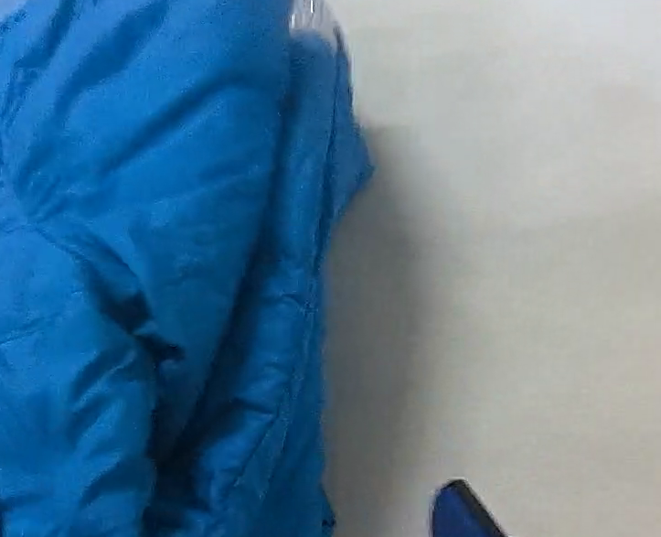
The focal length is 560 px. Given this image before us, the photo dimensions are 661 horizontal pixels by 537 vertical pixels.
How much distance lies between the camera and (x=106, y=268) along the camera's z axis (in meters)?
0.12

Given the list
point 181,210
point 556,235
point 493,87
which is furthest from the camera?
point 493,87

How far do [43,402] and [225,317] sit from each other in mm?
48

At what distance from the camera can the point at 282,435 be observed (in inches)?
5.08

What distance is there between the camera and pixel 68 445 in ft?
0.35

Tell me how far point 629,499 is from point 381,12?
0.27 m

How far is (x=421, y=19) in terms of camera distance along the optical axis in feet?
0.93

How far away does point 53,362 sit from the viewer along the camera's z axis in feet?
0.38

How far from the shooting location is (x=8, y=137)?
17.2 cm

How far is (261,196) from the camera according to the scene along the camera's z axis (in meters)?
0.14

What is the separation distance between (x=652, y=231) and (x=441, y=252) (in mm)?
91

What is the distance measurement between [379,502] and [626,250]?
0.14 metres

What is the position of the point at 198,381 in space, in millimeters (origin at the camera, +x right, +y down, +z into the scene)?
(-30, 26, 123)

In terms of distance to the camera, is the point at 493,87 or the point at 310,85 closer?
the point at 310,85

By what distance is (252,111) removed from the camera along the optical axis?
146 mm

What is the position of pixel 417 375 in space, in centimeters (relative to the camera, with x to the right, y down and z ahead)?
(3.2, 3.8, 19.8)

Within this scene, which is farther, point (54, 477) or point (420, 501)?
point (420, 501)

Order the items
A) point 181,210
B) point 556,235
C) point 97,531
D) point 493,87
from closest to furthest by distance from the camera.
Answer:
point 97,531, point 181,210, point 556,235, point 493,87

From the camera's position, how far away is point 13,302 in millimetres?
133

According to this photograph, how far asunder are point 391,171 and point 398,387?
0.314 ft

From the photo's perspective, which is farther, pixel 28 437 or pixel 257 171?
pixel 257 171

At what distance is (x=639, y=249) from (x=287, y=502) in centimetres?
16.3

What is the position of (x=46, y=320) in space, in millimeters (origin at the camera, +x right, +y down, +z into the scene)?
(-69, 12, 123)
